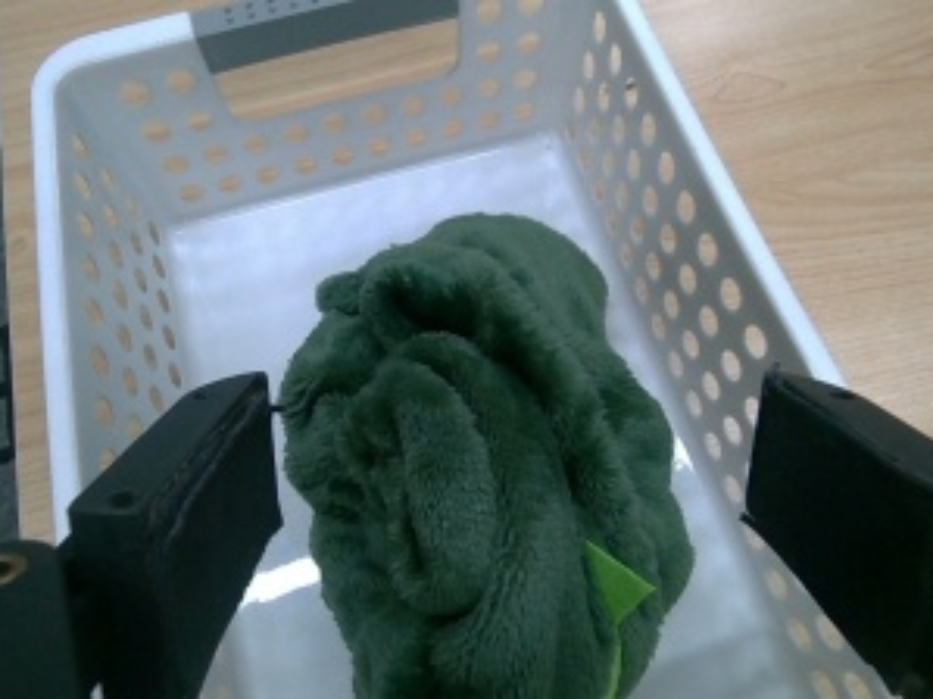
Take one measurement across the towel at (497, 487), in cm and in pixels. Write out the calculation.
Real span ~ 10.1 cm
Edges: (310, 542), (672, 436)
Span in pixels = sqrt((672 - 310)**2 + (542 - 436)**2) = 377 px
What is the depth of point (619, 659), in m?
0.138
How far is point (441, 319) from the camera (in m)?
0.156
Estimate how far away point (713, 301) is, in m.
0.182
